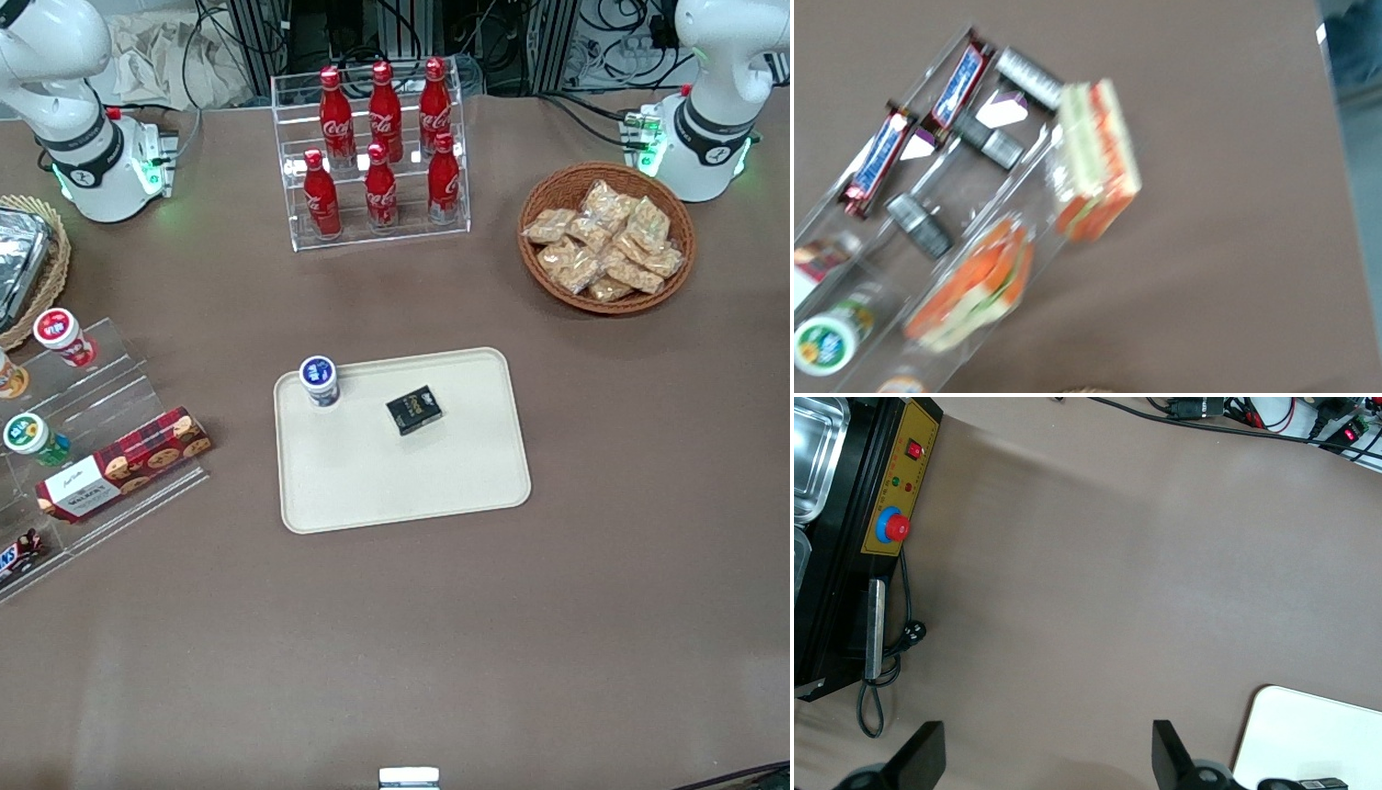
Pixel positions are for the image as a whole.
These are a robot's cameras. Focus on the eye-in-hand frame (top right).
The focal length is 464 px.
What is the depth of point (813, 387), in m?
0.600
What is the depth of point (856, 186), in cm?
53.2
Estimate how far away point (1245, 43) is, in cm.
60.6
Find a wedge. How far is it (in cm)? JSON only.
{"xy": [972, 285], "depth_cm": 36.8}
